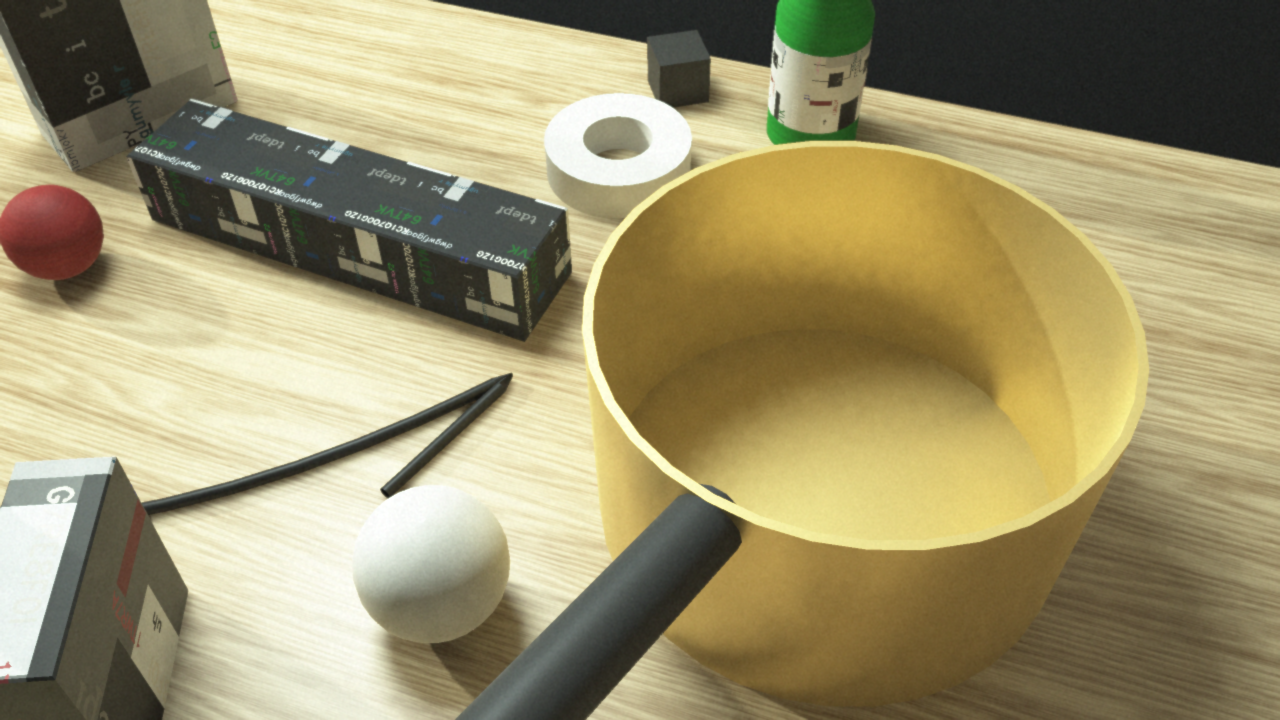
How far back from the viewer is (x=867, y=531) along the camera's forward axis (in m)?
0.427

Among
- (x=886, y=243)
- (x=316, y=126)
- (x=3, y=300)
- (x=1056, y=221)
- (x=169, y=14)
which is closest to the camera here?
(x=1056, y=221)

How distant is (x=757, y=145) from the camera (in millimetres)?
578

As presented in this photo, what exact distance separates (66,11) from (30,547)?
282 millimetres

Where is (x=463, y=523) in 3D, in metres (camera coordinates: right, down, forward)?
(-0.055, 0.051, 0.379)

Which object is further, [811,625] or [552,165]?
[552,165]

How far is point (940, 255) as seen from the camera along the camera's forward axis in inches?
17.59

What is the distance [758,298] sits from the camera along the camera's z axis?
476 mm

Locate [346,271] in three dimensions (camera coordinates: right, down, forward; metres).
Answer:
(-0.123, -0.037, 0.509)

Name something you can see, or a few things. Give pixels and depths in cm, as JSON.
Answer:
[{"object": "ball", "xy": [51, 232], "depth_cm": 49.2}]

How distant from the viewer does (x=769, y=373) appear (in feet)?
1.563

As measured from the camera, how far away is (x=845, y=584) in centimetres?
33.0

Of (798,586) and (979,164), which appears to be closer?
(798,586)

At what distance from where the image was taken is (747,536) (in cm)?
32.7

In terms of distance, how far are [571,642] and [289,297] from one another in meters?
0.277

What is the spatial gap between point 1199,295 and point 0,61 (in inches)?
23.25

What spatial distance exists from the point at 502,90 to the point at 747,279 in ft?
0.681

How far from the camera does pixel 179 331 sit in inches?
19.65
